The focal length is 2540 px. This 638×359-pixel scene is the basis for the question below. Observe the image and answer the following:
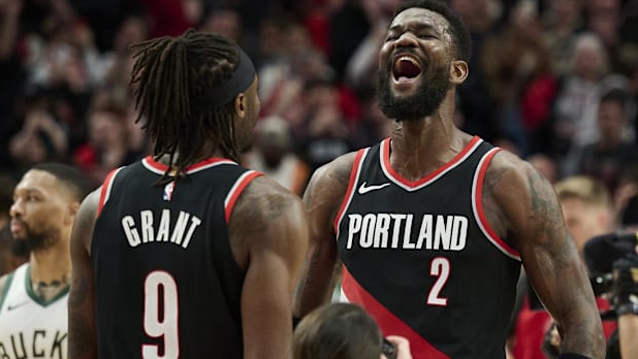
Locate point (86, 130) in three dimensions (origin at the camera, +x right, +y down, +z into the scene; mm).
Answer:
(-2211, -466, 24167)

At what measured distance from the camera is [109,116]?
2245 cm

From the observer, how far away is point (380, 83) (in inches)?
373

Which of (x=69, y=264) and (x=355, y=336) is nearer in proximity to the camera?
(x=355, y=336)

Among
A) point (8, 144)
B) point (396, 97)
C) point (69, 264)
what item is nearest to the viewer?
point (396, 97)

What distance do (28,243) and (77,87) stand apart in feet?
44.3

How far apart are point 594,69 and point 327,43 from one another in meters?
4.05

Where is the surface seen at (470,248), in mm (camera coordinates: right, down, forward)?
(535, 243, 8997)

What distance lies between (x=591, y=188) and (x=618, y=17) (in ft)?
45.0

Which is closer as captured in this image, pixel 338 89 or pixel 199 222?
pixel 199 222

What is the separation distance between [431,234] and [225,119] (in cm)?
116

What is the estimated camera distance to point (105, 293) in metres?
8.13

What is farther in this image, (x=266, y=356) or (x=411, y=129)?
(x=411, y=129)

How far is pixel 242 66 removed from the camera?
8.33 metres

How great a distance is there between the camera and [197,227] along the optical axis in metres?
7.83

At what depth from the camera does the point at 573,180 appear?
51.7 feet

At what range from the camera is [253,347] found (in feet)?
25.2

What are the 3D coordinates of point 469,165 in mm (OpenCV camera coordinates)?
(548, -51, 9279)

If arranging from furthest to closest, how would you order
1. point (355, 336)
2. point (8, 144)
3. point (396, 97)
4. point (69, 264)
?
point (8, 144), point (69, 264), point (396, 97), point (355, 336)

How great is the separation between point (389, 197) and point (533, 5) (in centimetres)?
2004

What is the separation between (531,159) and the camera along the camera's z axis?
2318 cm

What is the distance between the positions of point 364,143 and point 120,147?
7.98ft

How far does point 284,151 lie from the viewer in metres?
22.0
